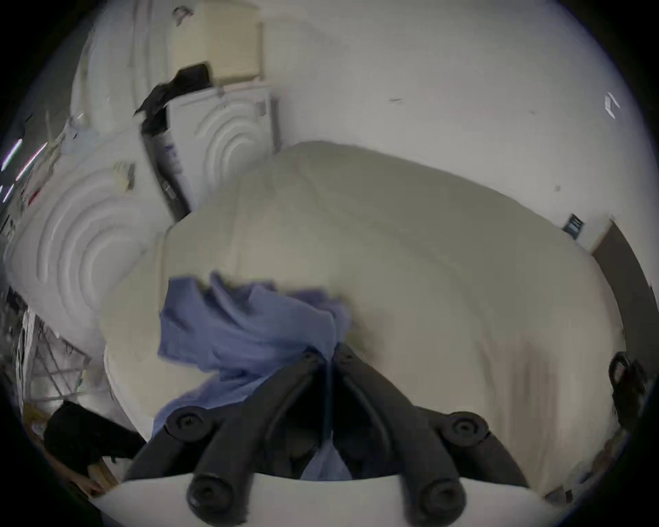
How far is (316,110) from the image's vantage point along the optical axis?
781 mm

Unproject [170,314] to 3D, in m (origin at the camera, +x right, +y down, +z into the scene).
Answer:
(-0.302, 0.095, 0.279)

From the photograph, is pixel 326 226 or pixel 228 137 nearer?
pixel 326 226

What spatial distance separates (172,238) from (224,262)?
0.24m

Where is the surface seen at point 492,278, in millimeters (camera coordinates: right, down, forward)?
(351, 32, 326)

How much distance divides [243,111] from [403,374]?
1034 millimetres

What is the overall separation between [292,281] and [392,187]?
462mm

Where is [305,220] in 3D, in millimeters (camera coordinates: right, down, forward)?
(-57, -104, 453)

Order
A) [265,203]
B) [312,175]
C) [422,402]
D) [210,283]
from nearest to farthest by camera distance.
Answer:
1. [422,402]
2. [210,283]
3. [265,203]
4. [312,175]

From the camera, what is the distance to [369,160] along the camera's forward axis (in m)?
0.78

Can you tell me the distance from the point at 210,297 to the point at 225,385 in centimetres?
16.0

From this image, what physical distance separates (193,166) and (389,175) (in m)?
0.72

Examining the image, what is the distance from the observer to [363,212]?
472 millimetres

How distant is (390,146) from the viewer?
31.74 inches

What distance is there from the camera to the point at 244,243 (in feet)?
1.33

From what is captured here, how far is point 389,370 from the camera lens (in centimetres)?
23.7

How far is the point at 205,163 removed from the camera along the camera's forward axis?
1.853ft

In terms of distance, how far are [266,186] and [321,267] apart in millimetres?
402

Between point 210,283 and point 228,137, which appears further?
point 228,137

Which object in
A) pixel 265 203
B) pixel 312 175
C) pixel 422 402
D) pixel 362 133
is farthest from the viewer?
pixel 362 133

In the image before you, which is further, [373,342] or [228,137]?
[228,137]

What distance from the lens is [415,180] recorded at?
0.64 meters

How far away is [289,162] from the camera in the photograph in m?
0.74
